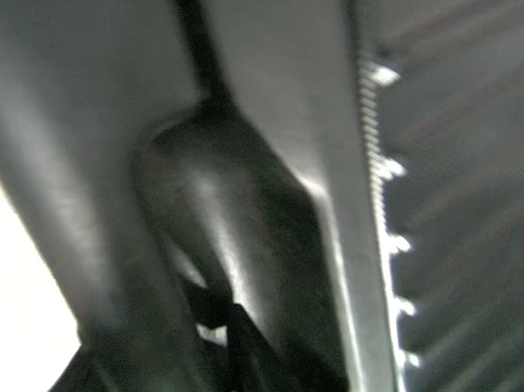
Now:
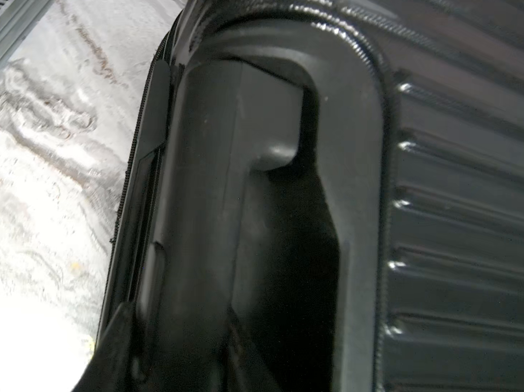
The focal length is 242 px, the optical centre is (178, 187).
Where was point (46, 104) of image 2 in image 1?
out of view
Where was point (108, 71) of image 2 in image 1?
out of view
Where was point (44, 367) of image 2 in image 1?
out of view
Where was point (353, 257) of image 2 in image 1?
moved
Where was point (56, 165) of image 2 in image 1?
out of view
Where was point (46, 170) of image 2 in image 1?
out of view
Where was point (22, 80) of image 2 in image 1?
out of view
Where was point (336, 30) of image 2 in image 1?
out of view
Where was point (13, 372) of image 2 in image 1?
out of view
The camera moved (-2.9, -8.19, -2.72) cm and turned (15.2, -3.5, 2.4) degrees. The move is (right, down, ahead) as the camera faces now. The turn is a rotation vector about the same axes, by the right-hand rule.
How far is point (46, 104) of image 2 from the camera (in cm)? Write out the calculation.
Same point in image 1: out of view, so can't triangulate
Depth ≈ 25.5 cm
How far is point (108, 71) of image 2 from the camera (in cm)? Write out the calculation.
Same point in image 1: out of view, so can't triangulate
Depth ≈ 27.7 cm
